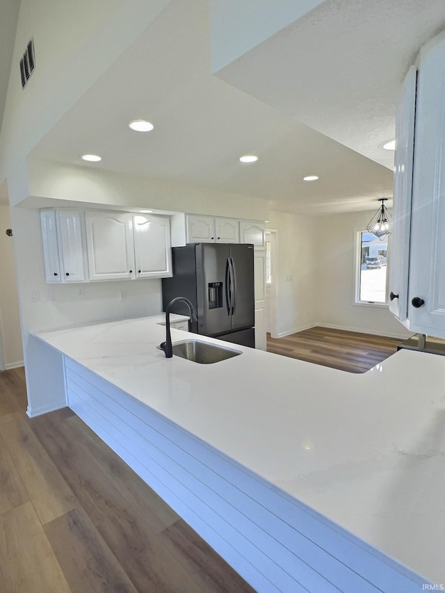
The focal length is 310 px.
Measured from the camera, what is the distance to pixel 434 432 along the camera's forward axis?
1.07 m

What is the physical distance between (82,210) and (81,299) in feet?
2.95

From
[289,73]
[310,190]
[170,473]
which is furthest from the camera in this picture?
[310,190]

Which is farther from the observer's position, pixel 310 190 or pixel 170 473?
pixel 310 190

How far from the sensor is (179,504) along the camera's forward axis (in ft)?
5.88

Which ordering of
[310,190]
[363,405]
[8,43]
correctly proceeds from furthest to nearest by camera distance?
[310,190] > [8,43] > [363,405]

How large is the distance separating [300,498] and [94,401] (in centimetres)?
234

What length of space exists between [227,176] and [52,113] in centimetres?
159

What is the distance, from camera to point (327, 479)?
87 centimetres

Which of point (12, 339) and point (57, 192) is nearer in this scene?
point (57, 192)

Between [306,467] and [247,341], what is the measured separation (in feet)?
9.73

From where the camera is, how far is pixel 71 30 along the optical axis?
1.60m

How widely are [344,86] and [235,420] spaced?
130 cm

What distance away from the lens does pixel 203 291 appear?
329cm

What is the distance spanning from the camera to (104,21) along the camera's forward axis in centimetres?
131

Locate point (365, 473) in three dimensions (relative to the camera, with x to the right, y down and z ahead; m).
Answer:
(0.41, 0.51, 0.88)

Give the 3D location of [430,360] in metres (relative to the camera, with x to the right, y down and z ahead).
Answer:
(1.22, 0.37, 1.81)

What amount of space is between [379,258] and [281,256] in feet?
6.08

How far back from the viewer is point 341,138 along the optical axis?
155cm

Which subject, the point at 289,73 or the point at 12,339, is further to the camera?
the point at 12,339

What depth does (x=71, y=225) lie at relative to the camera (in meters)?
2.78

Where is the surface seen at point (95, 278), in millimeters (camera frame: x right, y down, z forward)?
(-1182, -168, 2875)

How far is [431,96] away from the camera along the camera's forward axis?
880 mm
